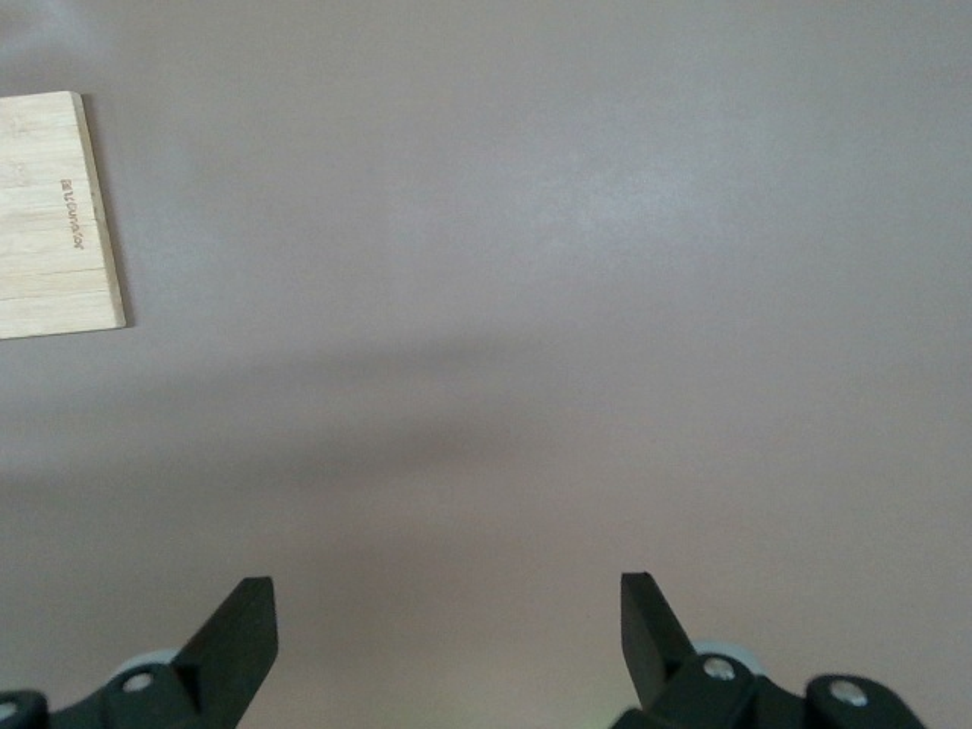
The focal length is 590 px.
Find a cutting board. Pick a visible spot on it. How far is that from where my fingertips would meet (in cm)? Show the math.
Where the fingertips would meet: pixel (450, 580), depth ≈ 16.4 cm
Cutting board: pixel (58, 281), depth ≈ 60.7 cm
Forward = object depth − fingertip depth = 60.7 − 16.4 = 44.3 cm
Right of the fingertips ≈ -43.9 cm
Down from the fingertips ≈ -14.9 cm
Straight-line distance = √(forward² + right² + down²) = √(44.3² + (-43.9)² + (-14.9)²) = 64.1 cm
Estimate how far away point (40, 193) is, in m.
0.59
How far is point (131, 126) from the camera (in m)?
0.59
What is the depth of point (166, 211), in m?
0.61
